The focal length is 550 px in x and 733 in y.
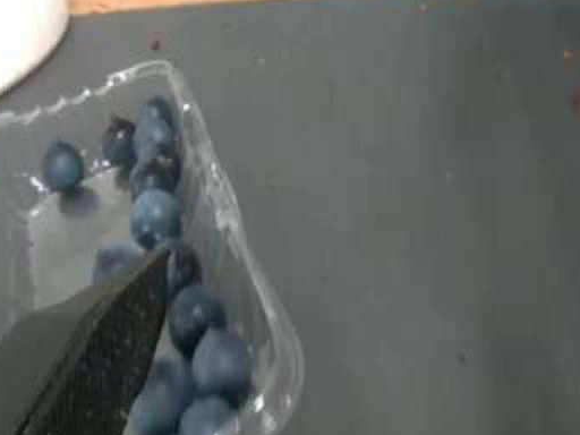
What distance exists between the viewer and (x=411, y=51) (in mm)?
312

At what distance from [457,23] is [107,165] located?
0.682 ft

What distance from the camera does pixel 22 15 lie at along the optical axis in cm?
36.8

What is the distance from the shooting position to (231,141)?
285 mm

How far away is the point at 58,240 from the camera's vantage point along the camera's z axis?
10.19 inches

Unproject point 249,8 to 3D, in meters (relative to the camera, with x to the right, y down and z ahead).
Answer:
(-0.027, -0.108, 0.388)

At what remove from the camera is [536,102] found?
261mm

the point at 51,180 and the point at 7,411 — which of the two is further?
the point at 51,180

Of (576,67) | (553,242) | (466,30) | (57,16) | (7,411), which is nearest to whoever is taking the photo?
(7,411)

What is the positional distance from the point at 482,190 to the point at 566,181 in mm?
36

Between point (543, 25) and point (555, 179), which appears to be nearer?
point (555, 179)

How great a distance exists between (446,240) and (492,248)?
0.058 ft

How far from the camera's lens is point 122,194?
273 millimetres

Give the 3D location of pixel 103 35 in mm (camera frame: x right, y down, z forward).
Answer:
(-130, -95, 404)

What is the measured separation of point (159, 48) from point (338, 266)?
0.212m

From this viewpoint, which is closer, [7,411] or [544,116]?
[7,411]

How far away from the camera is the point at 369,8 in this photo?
0.357 metres

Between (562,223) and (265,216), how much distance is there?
123 mm

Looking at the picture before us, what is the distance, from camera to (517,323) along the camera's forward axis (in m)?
0.181

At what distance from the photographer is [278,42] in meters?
0.348

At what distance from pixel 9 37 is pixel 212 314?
10.02 inches

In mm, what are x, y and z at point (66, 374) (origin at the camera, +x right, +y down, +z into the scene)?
(-32, 17, 83)

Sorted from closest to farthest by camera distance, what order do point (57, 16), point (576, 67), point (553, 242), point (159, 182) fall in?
point (553, 242) < point (159, 182) < point (576, 67) < point (57, 16)
